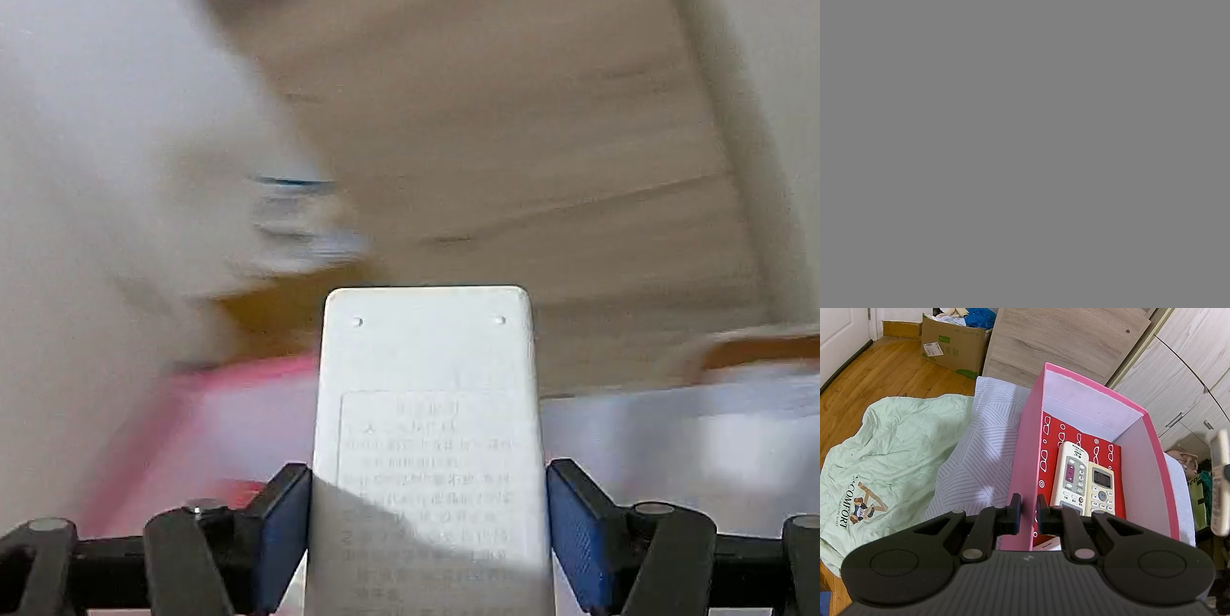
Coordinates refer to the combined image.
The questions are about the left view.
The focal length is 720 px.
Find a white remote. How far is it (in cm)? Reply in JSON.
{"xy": [427, 478], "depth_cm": 13.0}
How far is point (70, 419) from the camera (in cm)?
139.7
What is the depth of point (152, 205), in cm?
153.7
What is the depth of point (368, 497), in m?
0.128
